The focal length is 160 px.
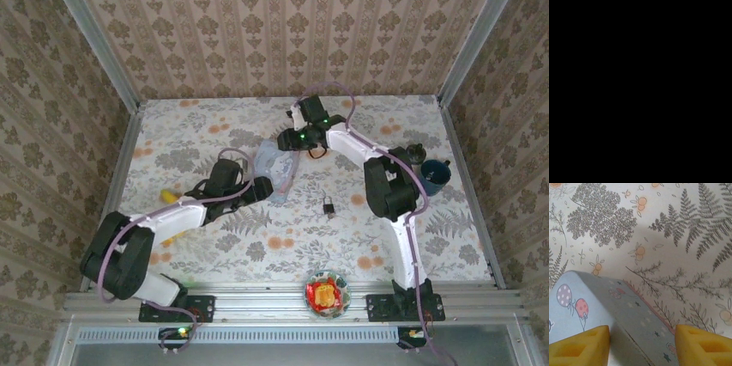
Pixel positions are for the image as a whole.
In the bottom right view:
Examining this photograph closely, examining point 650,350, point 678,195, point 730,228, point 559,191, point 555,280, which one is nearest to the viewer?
point 650,350

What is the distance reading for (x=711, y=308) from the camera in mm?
140

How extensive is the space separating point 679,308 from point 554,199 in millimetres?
263

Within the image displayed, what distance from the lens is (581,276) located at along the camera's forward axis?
11.1 cm

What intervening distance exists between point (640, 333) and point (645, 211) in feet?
0.449

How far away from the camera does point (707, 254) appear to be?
14.6 centimetres

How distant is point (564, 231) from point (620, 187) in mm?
110

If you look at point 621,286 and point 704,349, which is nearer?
point 704,349

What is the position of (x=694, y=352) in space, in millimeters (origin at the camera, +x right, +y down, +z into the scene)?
(21, 31, 61)

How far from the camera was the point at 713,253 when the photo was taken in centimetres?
14.4

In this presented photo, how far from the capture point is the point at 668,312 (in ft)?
0.513

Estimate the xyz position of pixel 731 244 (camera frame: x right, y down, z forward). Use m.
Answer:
(0.082, -0.027, 0.138)

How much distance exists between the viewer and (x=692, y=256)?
0.152 m

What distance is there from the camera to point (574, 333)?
0.337 feet

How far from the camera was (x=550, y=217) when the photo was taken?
0.838 ft

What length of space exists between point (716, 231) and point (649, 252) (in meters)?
0.070

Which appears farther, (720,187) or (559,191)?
(559,191)

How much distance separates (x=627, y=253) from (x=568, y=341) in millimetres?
127

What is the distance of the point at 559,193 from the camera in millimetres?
252

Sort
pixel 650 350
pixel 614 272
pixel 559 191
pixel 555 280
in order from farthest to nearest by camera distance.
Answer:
pixel 559 191
pixel 555 280
pixel 614 272
pixel 650 350

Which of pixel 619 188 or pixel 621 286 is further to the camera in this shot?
pixel 619 188

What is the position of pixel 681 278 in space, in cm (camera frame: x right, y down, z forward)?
(4.1, 0.4, 15.4)

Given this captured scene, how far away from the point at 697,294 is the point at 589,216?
0.176 meters
